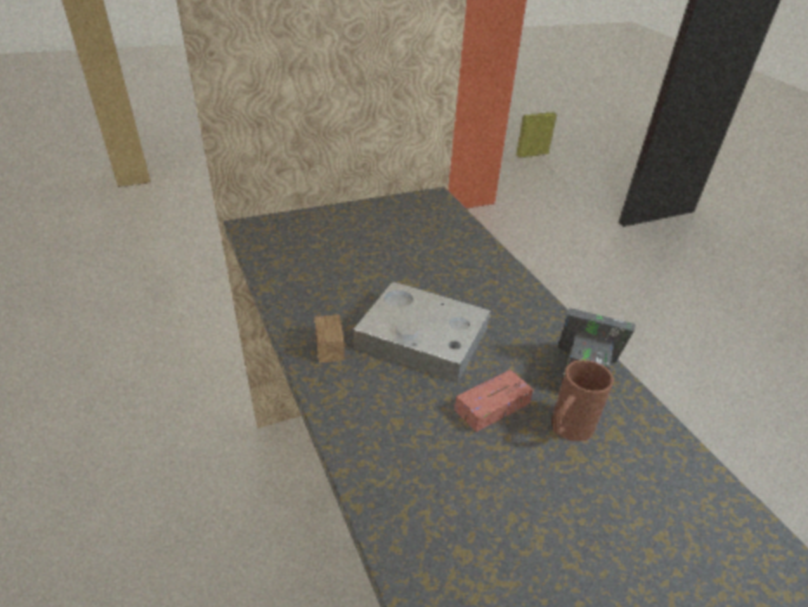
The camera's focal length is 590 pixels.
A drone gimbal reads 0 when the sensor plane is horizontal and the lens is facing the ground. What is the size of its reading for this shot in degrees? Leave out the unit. 53
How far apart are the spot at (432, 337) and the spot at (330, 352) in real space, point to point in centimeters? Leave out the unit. 17.3
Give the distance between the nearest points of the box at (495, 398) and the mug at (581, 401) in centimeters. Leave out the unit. 4.1
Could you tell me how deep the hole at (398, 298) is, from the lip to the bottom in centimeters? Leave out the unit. 1.1
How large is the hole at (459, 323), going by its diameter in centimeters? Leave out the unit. 3.7
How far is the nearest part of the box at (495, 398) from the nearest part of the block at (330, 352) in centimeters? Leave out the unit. 21.0
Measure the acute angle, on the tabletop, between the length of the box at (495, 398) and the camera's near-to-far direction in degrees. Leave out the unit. 54
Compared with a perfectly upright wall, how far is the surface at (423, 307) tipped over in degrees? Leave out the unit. 90
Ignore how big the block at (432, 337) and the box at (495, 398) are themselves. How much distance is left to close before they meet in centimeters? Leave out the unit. 4.6
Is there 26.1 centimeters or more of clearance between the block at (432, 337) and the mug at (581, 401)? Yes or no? No.
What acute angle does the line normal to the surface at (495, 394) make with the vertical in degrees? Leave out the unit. 0
